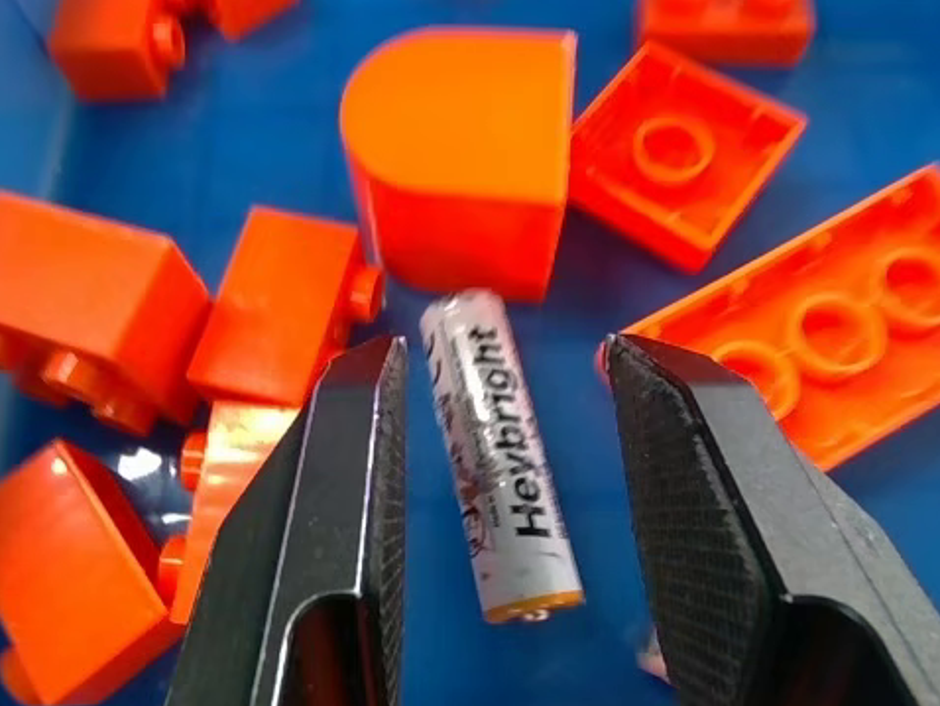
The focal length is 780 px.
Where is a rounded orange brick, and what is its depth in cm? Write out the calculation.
Location: (461, 152)
Edge pixels: (346, 155), (570, 167)
Apparent size = sqrt((570 - 346)^2 + (167 - 155)^2) = 224 px
Actual size ≈ 3.6 cm
Distance from the camera = focal length * actual size / apparent size = 780 * 3.6 / 224 = 12.5 cm
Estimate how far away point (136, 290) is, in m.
0.119
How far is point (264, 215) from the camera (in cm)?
14.1
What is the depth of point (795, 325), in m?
0.127
